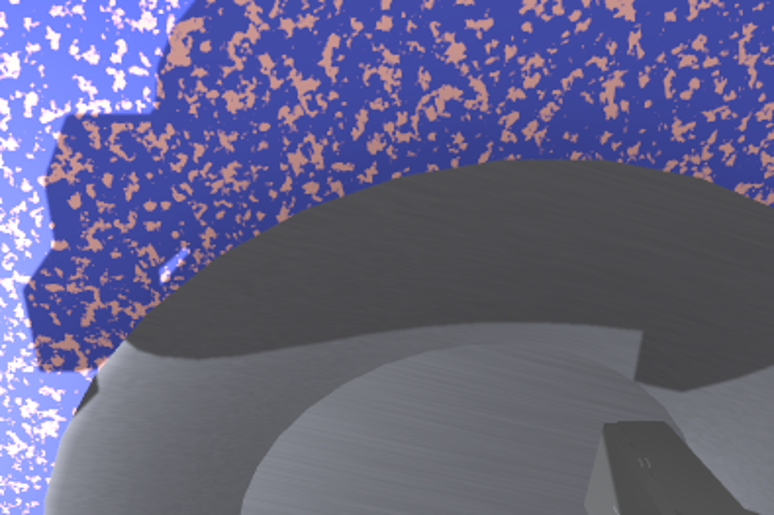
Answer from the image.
Determine the vertical component, in the gripper camera image, of the plate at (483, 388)'s offset from the gripper's pointing line. Report lengths in cm.

0.2 centimeters up.

left or right to line up w/ the surface at (110, 59)?

For the surface at (110, 59), it's left.

Left or right of the gripper: the plate?

It's right for the plate.

My hand camera: how far up or down to the surface at (110, 59) from my aim? Report lengths in cm.

Offset is 6.5 centimeters up.

Estimate the distance from the camera to the plate. Report lengths in cm.

It's roughly 15.2 centimeters from the lens.

Would a 1 centimeter advance of the TCP along its approach vector fall short of the surface at (110, 59)?

Yes.

